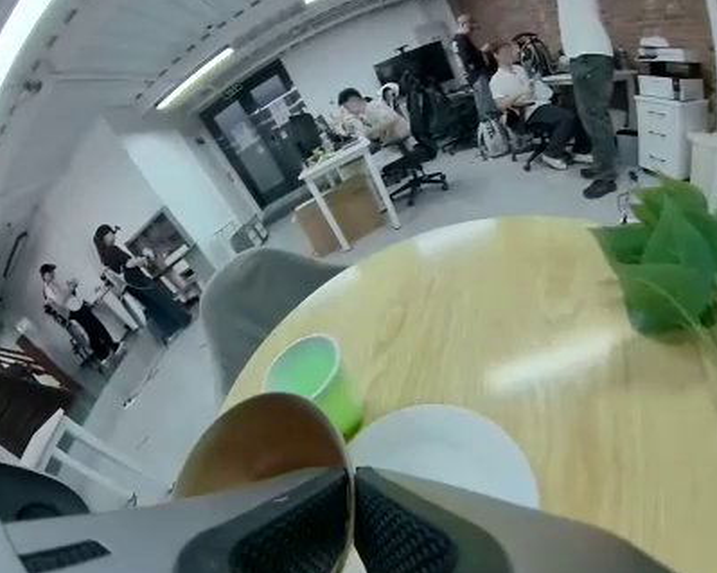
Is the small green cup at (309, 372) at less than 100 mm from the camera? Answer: no
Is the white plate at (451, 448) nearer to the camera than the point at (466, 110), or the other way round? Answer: white plate at (451, 448)
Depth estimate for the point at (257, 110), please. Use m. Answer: 4.452
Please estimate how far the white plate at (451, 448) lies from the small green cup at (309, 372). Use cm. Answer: 14.1
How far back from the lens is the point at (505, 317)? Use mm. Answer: 258
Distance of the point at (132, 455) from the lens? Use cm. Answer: 152.5
